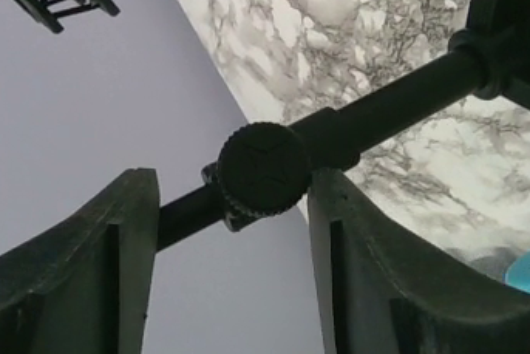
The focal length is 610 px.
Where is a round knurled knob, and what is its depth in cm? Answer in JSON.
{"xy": [263, 170], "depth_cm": 14.2}
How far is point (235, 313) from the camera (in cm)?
74.3
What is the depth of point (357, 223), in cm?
10.2
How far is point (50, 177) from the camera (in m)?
0.72
